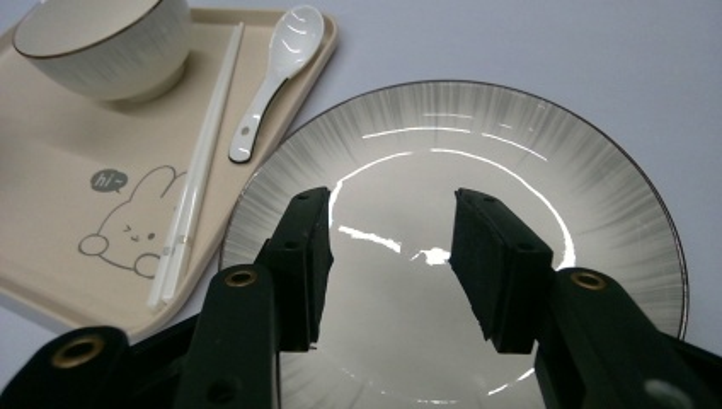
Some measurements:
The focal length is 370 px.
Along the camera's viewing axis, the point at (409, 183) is 20.5 cm out.
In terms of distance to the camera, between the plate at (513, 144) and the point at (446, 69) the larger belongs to the point at (446, 69).
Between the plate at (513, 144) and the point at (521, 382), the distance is 11.1 cm.
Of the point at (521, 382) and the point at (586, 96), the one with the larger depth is the point at (586, 96).
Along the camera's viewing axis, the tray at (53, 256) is 22.6 cm out.
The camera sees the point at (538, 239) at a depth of 7.7 cm.
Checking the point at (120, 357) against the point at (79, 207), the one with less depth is the point at (120, 357).
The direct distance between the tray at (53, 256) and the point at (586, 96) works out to 33.7 cm.
